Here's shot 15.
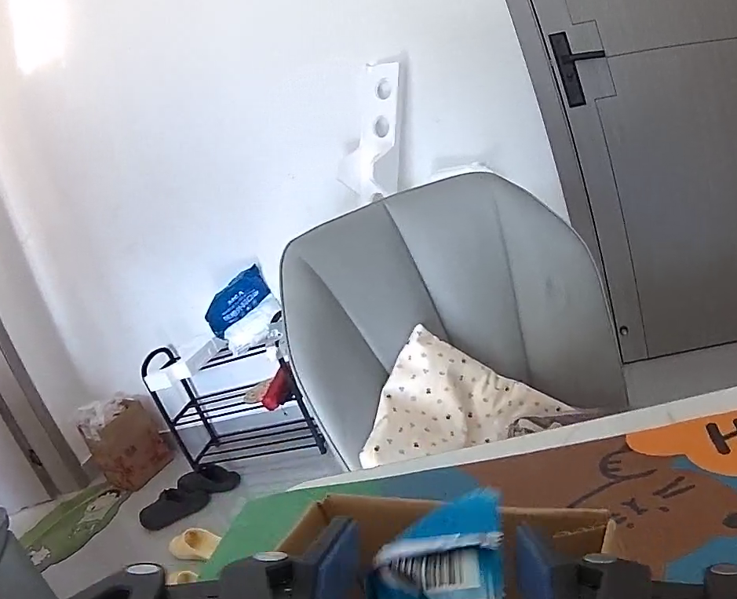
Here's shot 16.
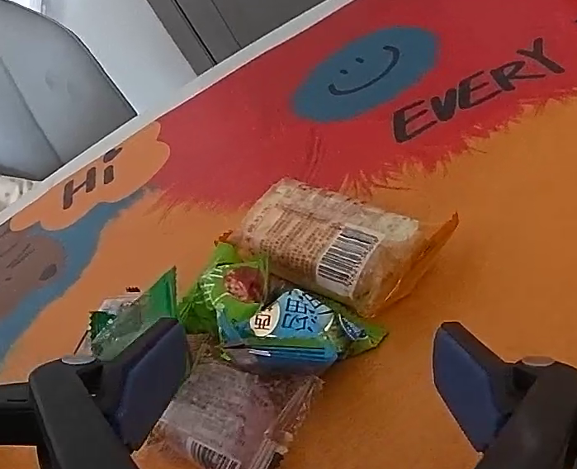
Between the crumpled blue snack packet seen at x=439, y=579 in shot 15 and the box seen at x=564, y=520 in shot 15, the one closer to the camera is the crumpled blue snack packet.
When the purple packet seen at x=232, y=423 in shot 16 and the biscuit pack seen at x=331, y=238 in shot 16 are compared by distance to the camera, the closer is the purple packet.
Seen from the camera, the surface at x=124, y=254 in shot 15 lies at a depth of 2.2 m.
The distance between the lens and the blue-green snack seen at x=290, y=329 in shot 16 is 0.2 m.
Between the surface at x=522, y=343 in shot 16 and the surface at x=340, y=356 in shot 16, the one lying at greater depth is the surface at x=340, y=356 in shot 16.
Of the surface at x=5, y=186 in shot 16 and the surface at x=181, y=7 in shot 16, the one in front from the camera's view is the surface at x=5, y=186 in shot 16.
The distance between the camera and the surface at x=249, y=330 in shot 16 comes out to 0.2 m.
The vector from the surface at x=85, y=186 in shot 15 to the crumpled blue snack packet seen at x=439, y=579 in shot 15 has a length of 2.4 m.
